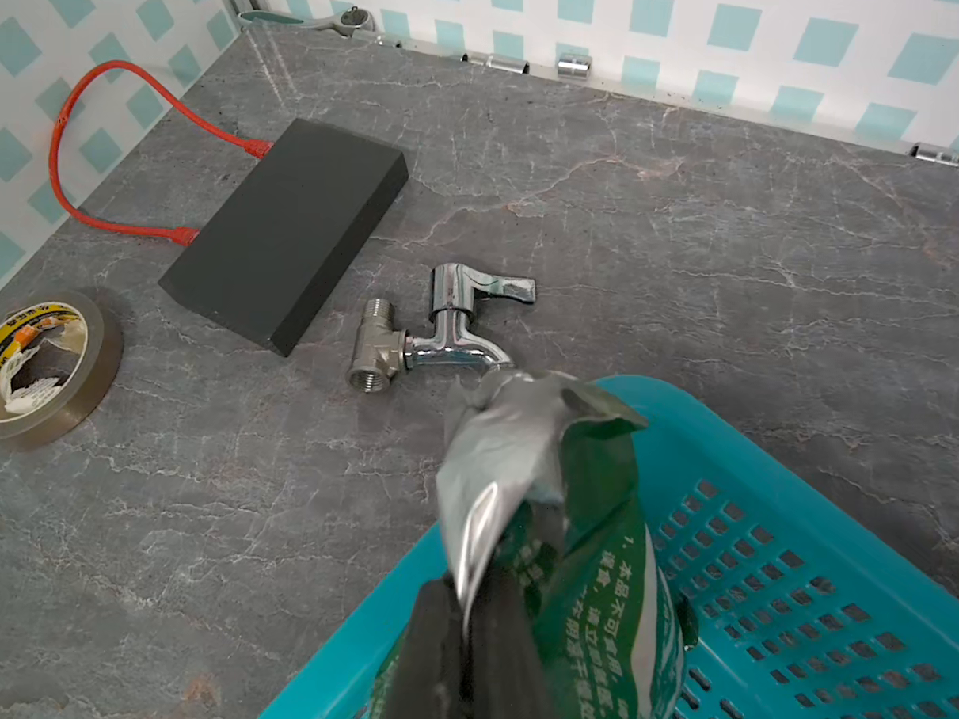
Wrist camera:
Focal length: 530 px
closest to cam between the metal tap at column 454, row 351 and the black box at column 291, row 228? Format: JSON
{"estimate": "metal tap"}

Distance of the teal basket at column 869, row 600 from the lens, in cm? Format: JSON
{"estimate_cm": 16.1}

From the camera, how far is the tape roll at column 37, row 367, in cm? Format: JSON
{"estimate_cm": 35.1}

